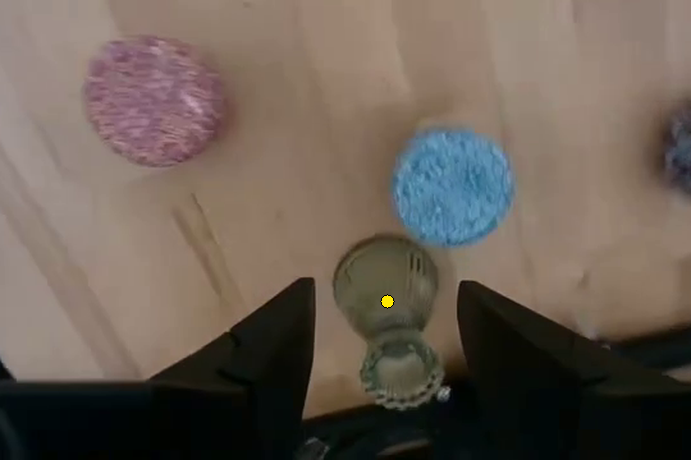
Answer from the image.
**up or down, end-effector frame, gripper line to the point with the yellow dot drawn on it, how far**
down 2.8 inches

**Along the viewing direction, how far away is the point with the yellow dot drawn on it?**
around 9.6 inches

